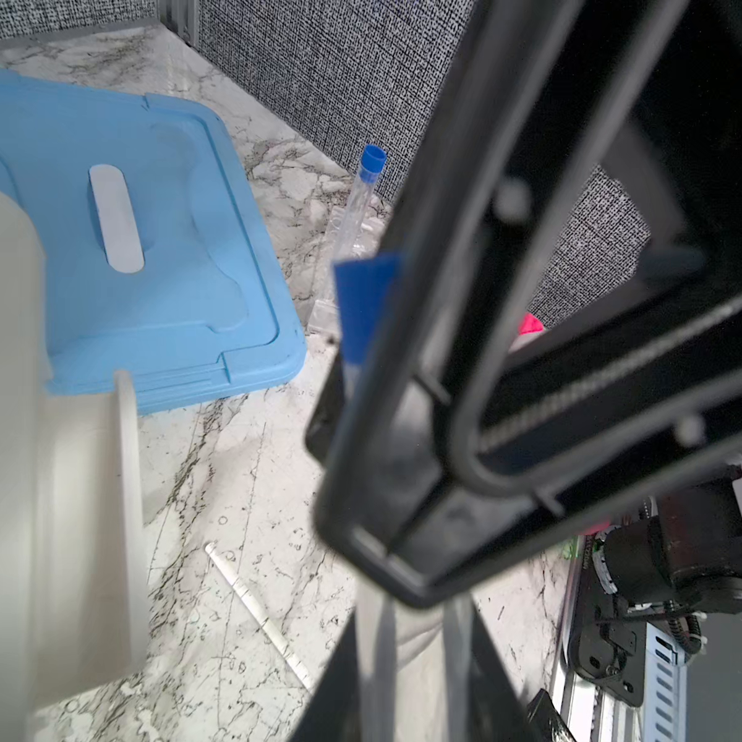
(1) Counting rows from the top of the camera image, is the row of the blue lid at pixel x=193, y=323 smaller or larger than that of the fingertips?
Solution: smaller
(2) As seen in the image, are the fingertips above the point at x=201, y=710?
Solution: yes
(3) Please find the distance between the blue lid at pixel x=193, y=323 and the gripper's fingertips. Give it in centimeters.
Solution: 30.5
